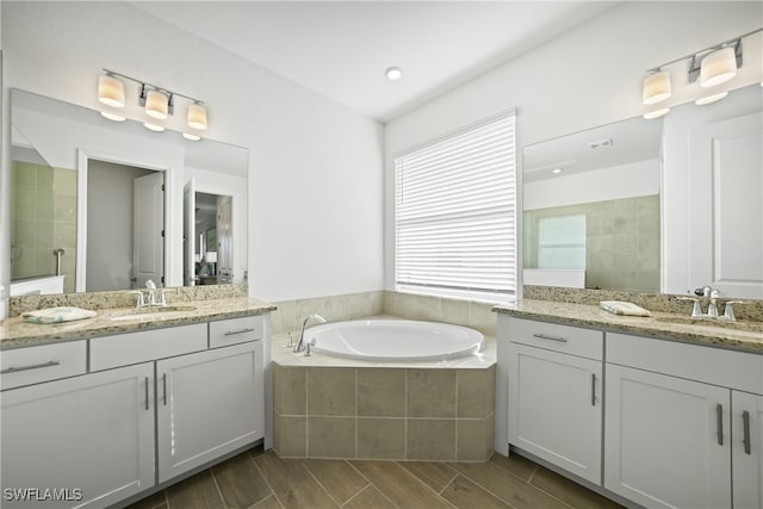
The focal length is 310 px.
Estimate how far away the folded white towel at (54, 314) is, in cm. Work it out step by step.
Edges: (23, 318), (94, 311)
Actual size ~ 32.0 cm
Size in pixels = sqrt((94 - 23)**2 + (318 - 311)**2) = 71 px
Depth = focal length * actual size / size in pixels = 310 * 32.0 / 71 = 139.7 cm
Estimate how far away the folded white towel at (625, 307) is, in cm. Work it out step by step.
Edges: (599, 306), (650, 311)
Actual size ~ 26.5 cm
Size in pixels = sqrt((650 - 599)**2 + (311 - 306)**2) = 51 px
Depth = focal length * actual size / size in pixels = 310 * 26.5 / 51 = 161.1 cm
